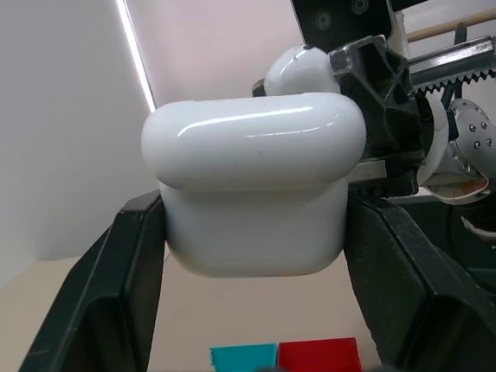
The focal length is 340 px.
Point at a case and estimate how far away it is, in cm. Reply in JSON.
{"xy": [256, 185], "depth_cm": 7.8}
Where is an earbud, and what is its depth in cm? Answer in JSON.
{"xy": [302, 69], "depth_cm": 10.5}
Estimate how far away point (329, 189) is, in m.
0.083
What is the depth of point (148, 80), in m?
1.123
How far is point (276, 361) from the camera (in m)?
0.318
